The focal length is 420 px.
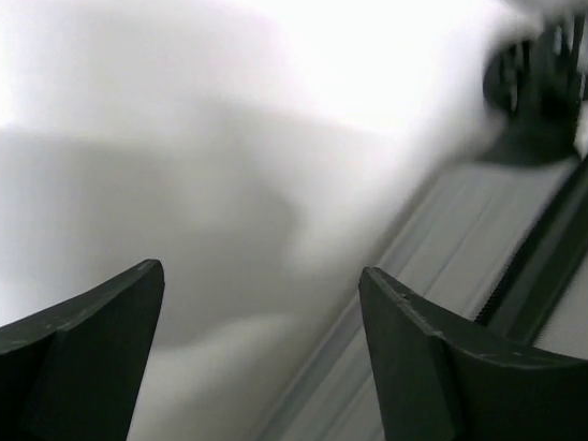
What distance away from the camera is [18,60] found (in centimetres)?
13.7

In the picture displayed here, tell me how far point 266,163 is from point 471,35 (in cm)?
14.8

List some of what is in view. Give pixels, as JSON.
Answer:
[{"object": "black wheel", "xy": [555, 71]}]

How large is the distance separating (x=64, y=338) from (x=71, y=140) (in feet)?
0.309

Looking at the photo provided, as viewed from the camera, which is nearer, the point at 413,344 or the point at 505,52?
the point at 413,344

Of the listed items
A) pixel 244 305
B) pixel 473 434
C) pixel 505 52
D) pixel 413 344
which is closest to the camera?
pixel 473 434

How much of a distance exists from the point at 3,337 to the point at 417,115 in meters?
0.218

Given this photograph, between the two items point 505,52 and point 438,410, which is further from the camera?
point 505,52

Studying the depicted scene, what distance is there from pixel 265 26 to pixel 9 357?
159mm

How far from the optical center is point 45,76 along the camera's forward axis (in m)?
0.142

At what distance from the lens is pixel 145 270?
5.21 inches

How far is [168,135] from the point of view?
166 millimetres

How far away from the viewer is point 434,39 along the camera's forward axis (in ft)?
0.755

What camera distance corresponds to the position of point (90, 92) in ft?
0.494

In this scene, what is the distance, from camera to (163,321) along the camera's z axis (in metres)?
0.185

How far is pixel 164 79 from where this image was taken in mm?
163

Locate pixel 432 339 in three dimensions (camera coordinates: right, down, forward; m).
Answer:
(0.027, 0.023, 0.083)

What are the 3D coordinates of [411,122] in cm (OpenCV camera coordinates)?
(6.5, -5.4, 23.6)
